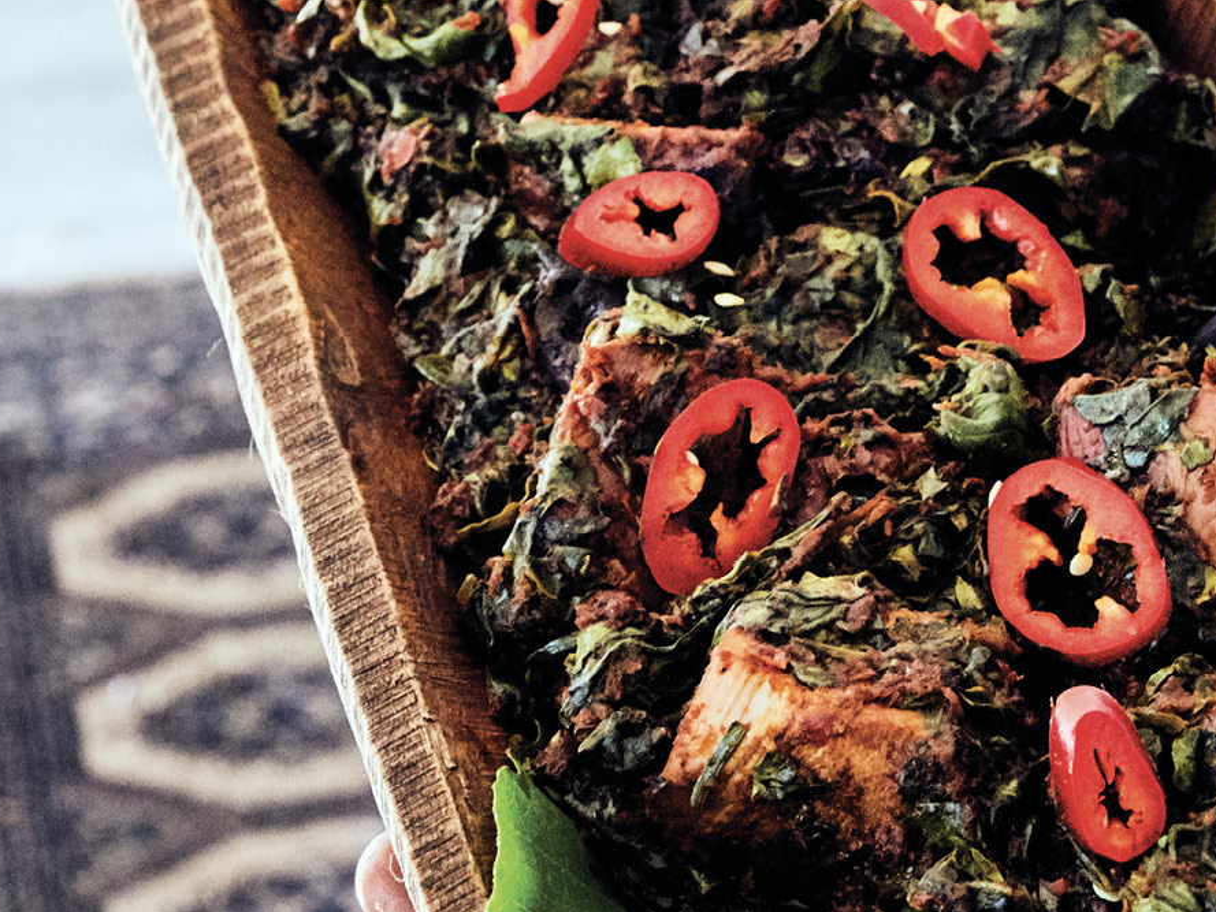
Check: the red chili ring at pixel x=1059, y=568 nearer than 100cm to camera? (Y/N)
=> Y
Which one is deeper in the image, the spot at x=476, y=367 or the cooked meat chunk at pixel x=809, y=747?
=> spot at x=476, y=367
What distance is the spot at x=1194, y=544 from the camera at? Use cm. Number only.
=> 64.6
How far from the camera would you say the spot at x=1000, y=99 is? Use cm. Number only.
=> 73.0
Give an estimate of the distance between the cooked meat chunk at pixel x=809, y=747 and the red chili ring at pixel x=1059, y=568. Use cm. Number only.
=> 7.1
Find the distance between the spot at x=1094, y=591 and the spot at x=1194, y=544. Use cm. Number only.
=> 2.0
